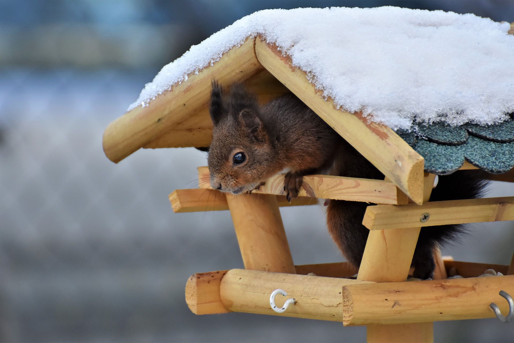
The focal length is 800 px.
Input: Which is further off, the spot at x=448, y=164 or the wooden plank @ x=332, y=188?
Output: The wooden plank @ x=332, y=188
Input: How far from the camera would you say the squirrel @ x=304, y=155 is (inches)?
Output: Roughly 24.2 in
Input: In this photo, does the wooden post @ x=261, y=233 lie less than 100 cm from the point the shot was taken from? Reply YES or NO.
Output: YES
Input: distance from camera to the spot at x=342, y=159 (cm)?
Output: Roughly 62.3 cm
